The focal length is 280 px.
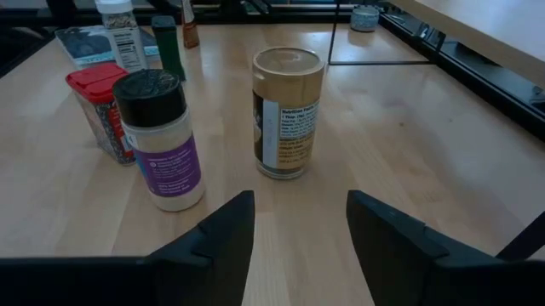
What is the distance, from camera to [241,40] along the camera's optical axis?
1.881ft

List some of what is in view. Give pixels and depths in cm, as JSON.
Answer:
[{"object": "tabletop", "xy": [443, 145], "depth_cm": 32.8}]

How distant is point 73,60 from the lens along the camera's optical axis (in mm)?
433

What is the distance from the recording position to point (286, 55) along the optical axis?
0.773ft

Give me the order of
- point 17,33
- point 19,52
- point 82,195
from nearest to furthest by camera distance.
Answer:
1. point 82,195
2. point 19,52
3. point 17,33

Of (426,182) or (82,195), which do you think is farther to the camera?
(426,182)

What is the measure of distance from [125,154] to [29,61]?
366 mm

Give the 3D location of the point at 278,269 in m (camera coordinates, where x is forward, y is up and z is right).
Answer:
(0.207, -0.087, 0.002)

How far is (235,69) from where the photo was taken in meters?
0.466

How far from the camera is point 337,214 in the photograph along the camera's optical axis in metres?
0.246

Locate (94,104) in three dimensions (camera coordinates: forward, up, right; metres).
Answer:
(0.238, 0.042, -0.158)

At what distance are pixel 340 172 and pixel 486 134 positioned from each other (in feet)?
0.703

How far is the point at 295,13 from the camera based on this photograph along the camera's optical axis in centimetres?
67.0

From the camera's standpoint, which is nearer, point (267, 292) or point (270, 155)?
point (267, 292)

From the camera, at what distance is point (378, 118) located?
0.367m

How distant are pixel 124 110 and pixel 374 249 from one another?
171 millimetres

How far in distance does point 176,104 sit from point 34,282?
159 millimetres

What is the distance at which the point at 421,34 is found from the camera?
556 millimetres
